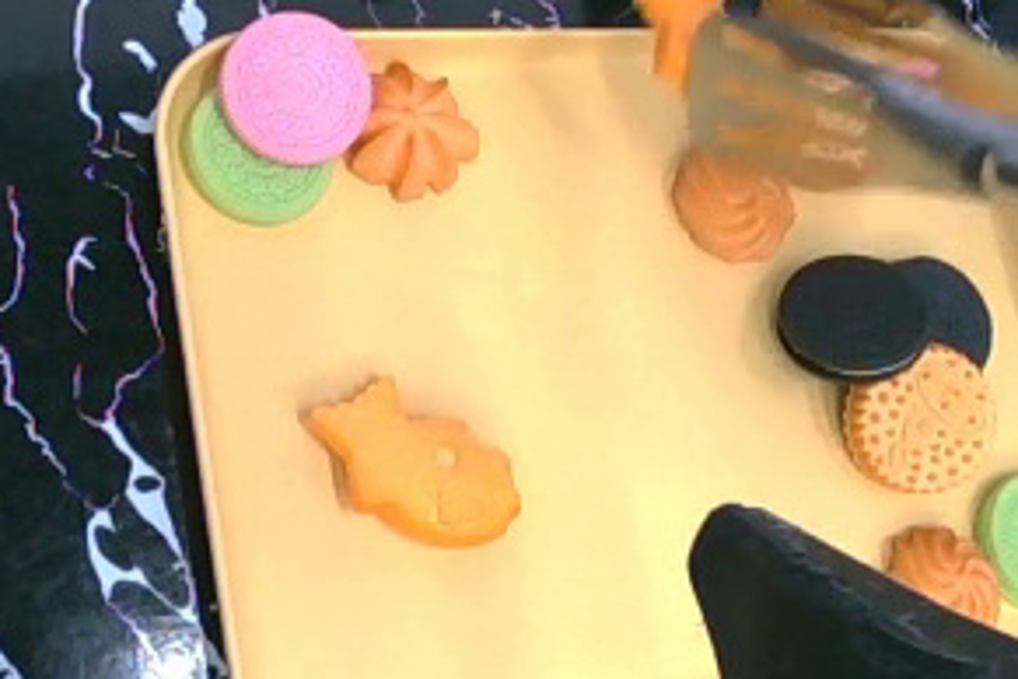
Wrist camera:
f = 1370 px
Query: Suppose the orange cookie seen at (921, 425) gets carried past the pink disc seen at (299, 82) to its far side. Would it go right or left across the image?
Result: left
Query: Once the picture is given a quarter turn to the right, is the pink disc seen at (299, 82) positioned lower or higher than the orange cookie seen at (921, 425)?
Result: higher
